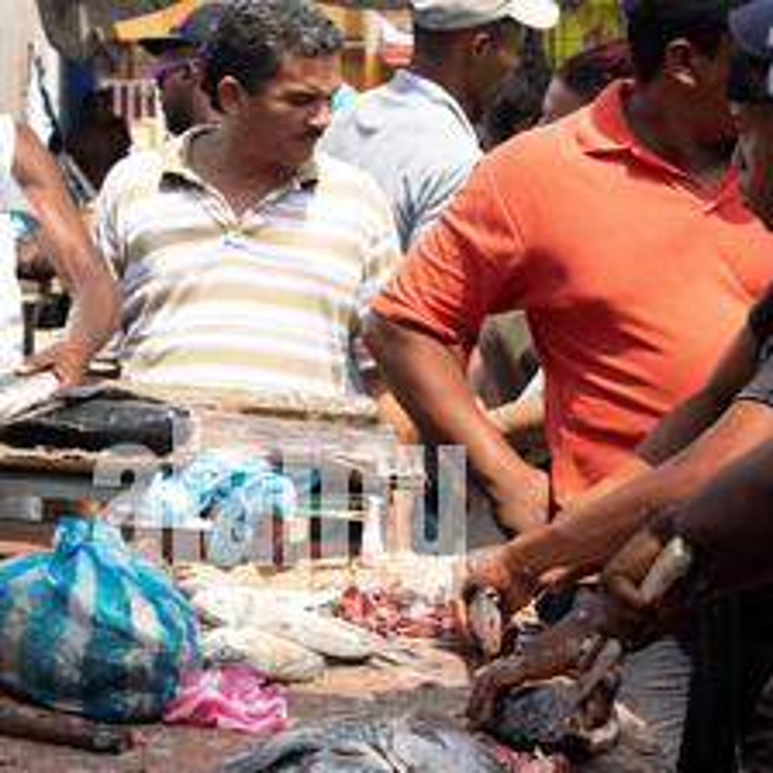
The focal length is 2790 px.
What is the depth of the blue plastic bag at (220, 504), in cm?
578.1
